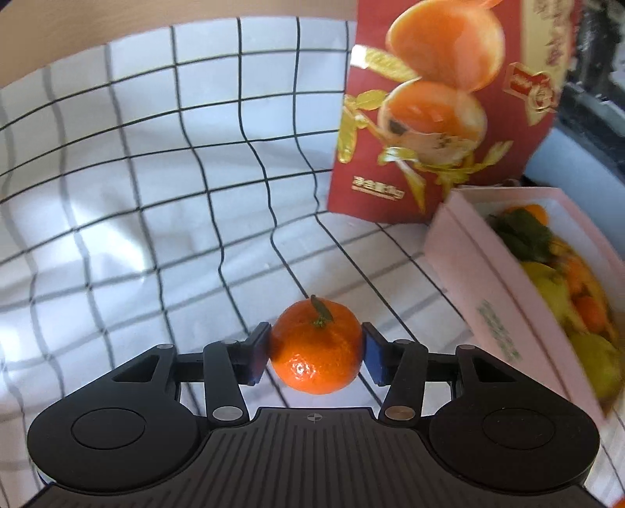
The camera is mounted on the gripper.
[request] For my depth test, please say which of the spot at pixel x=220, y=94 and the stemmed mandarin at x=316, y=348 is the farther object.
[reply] The spot at pixel x=220, y=94.
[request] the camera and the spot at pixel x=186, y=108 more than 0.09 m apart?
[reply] Yes.
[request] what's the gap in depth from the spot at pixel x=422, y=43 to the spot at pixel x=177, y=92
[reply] 0.026 m.
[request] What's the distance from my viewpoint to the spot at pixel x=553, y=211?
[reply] 0.253 m.
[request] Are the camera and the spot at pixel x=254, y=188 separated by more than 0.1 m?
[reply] Yes.
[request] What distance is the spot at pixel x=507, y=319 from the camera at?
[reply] 0.155 m.
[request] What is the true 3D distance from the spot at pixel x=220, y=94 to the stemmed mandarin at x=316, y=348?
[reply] 0.188 m.
